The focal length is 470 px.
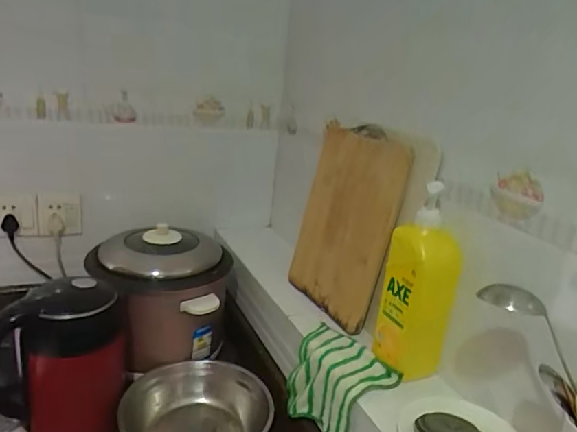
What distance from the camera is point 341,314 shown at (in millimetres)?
797

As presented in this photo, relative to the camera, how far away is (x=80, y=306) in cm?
70.3

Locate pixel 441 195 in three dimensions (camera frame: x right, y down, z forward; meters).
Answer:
(0.210, -0.029, 0.647)

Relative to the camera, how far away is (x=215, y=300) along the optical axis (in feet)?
2.758

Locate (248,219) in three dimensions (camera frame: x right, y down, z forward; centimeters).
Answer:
(-10.3, 1.0, 120.7)

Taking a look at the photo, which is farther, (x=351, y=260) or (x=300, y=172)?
(x=300, y=172)

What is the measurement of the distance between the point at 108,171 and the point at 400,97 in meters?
0.692

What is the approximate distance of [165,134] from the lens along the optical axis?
3.436 feet

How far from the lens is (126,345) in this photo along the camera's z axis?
0.839 metres

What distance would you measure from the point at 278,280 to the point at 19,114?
73.1 centimetres

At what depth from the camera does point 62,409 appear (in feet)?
2.745

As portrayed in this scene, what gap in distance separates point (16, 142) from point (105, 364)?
1.569 ft

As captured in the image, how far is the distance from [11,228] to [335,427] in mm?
769

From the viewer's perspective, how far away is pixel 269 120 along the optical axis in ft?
3.622

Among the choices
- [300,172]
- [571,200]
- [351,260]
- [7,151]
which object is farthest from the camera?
[300,172]

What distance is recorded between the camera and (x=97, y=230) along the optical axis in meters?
1.164

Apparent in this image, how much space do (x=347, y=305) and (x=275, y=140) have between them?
0.518 m

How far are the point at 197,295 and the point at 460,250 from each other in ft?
1.502

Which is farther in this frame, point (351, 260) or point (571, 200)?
point (351, 260)

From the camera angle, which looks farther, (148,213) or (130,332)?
(148,213)

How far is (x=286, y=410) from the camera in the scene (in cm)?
76.3

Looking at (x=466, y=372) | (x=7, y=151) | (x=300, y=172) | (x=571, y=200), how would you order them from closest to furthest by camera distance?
(x=571, y=200)
(x=466, y=372)
(x=7, y=151)
(x=300, y=172)

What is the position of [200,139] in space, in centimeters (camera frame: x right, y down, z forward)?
(-20.4, -17.9, 109.8)
